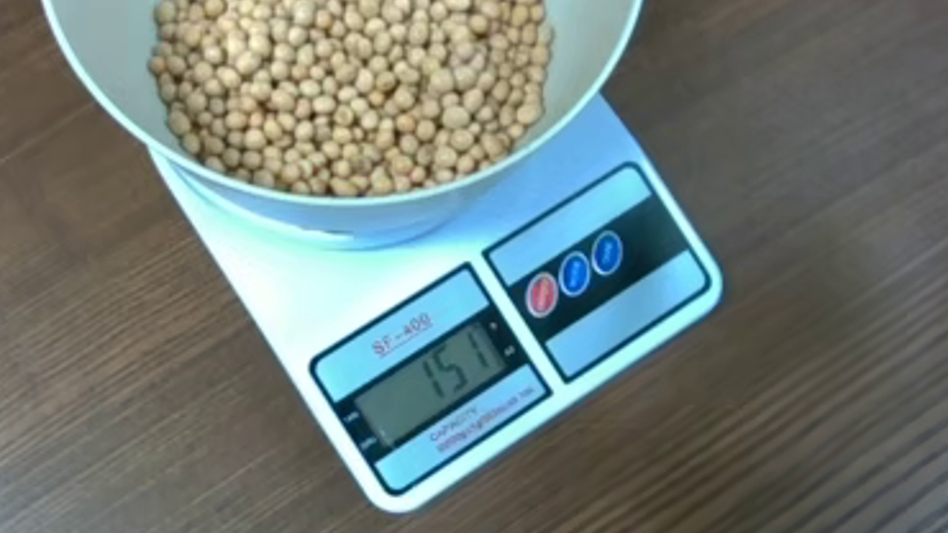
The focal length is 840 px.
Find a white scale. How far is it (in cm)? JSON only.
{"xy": [447, 334], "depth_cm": 29.0}
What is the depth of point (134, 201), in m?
0.32
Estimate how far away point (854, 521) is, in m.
0.31
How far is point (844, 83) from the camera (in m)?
0.34
